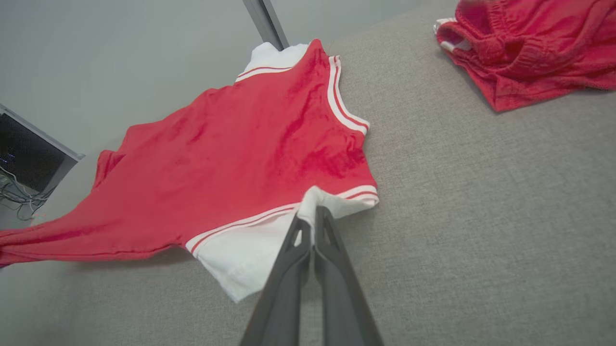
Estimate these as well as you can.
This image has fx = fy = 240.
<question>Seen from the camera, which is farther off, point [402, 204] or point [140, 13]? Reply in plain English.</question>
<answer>Of point [402, 204] and point [140, 13], the one farther from the camera is point [140, 13].</answer>
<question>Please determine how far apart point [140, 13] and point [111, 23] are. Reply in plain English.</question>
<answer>A straight line from point [140, 13] to point [111, 23] would be 9.7 centimeters long.</answer>
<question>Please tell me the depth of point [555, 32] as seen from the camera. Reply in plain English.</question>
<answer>From where the picture was taken, point [555, 32] is about 18.0 centimeters away.</answer>
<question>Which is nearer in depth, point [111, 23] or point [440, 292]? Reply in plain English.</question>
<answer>Weighing point [111, 23] against point [440, 292] for camera distance, the nearer is point [440, 292].</answer>
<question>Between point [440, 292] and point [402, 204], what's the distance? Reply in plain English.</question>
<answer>Between point [440, 292] and point [402, 204], the distance is 6.7 centimeters.</answer>
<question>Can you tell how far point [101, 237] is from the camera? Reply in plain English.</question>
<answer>The z-distance from the camera to point [101, 237] is 27.4 centimeters.</answer>
